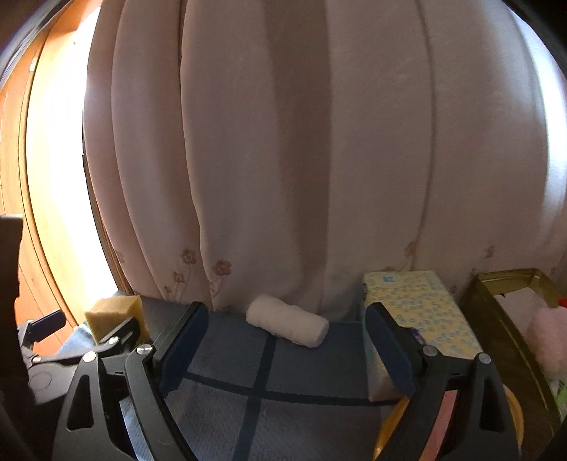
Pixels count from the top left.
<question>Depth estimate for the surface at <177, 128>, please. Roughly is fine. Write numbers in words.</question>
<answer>Fifteen centimetres</answer>
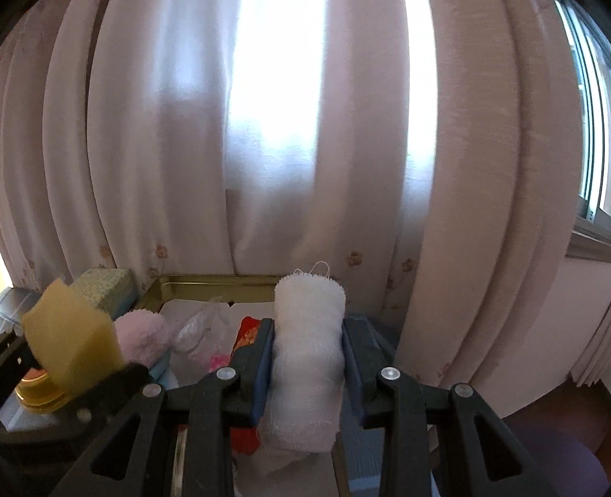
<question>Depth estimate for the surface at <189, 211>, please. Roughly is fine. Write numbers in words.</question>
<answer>Twenty-six centimetres</answer>
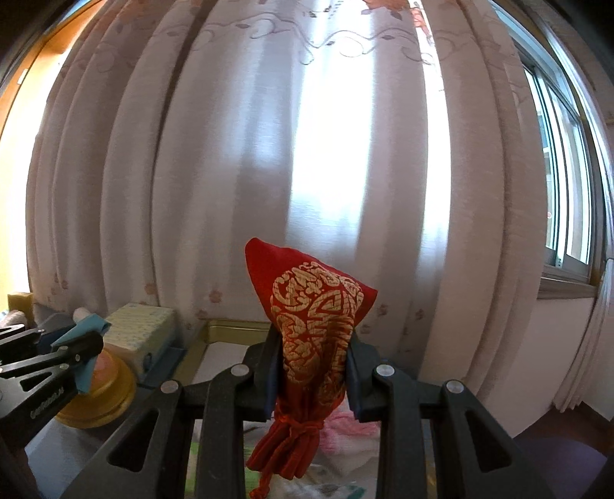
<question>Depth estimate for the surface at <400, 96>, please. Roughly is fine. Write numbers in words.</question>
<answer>Twenty-four centimetres</answer>
